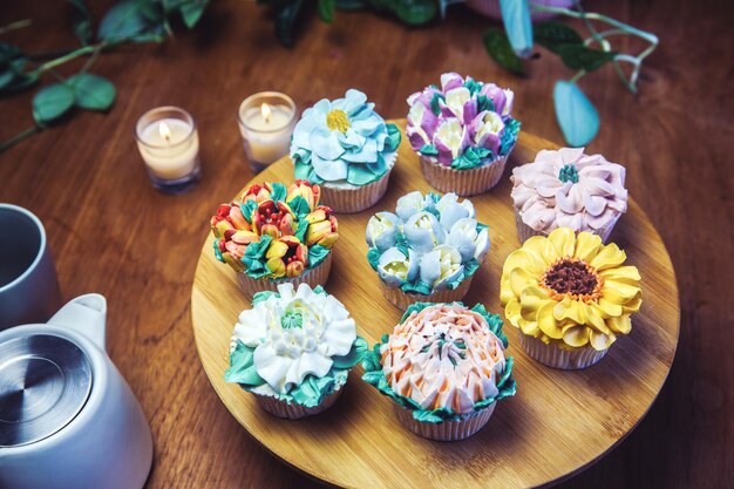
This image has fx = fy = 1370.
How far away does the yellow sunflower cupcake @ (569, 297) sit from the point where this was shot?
I'd say 77 cm.
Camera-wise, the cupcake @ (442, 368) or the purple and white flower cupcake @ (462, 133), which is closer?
It looks like the cupcake is nearer.
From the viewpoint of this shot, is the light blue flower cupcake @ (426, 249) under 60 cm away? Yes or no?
No.
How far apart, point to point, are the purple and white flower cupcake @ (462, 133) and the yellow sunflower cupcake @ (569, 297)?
Looks like 15 cm.
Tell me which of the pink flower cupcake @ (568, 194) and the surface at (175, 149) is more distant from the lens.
My answer is the surface at (175, 149).
